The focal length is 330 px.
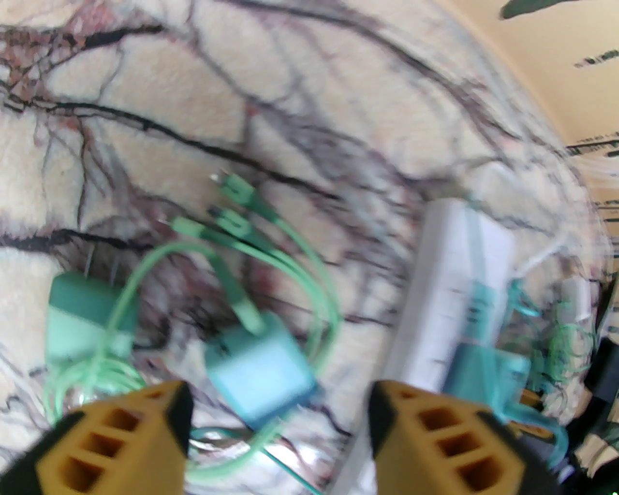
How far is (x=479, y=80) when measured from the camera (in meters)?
0.224

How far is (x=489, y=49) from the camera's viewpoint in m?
0.239

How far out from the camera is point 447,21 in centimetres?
21.7

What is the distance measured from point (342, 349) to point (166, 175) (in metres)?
0.133

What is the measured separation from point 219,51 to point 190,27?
0.084 feet

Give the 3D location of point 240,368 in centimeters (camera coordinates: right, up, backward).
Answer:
(-1.8, -5.3, -12.5)

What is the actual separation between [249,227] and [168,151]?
0.055m

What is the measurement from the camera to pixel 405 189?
0.189 meters

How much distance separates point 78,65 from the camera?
0.422 feet

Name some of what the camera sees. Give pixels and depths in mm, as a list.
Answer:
- blue charger (259, 369): 127 mm
- counter (144, 96): 142 mm
- teal charger (80, 313): 108 mm

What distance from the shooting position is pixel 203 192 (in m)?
0.152

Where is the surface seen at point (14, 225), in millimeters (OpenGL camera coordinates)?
(-138, 7, -120)

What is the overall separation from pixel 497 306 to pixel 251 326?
0.542 feet

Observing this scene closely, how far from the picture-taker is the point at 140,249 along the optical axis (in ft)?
0.467

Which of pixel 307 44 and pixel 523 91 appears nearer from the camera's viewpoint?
pixel 307 44

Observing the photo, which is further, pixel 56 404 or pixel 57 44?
pixel 57 44

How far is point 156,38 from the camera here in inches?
5.61

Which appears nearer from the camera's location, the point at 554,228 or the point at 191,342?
the point at 191,342
